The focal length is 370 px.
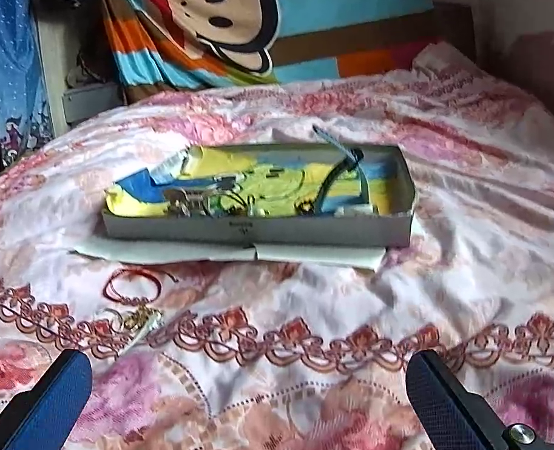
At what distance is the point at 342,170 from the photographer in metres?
0.351

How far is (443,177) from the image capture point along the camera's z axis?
0.517 meters

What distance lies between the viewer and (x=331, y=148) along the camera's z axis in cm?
56.2

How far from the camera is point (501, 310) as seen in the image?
246 mm

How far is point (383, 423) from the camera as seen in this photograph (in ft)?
0.616

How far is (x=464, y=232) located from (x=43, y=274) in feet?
1.443

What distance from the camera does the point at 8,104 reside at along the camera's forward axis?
101.3 cm

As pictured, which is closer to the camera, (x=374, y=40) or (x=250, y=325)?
(x=250, y=325)

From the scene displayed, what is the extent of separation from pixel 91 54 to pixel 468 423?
1805 millimetres

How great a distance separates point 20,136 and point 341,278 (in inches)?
51.94

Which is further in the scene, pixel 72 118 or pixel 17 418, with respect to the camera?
pixel 72 118

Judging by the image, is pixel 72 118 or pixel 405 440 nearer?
pixel 405 440

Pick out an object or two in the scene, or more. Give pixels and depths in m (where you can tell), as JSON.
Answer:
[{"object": "shallow grey box", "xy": [261, 228], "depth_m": 0.364}, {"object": "red cord bracelet", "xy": [134, 286]}]

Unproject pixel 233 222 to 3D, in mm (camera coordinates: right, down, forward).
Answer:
(-43, -2, 366)

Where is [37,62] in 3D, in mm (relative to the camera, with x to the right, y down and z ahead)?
(-915, -656, 1134)

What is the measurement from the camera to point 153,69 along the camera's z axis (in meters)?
1.325

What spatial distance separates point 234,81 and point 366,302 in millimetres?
1453

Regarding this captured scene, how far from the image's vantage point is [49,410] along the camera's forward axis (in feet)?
0.235
